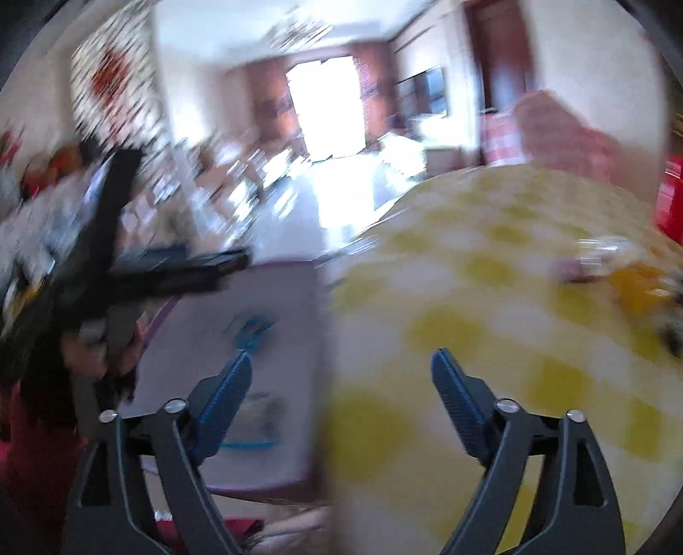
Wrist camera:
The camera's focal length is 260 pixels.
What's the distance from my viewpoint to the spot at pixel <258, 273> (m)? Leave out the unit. 0.414
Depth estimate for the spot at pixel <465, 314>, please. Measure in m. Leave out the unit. 0.221
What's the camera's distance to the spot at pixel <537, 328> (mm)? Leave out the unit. 189
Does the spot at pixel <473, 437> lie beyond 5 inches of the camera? No.
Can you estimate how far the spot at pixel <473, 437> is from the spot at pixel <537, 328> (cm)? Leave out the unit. 18.4
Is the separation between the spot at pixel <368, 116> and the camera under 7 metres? Yes.
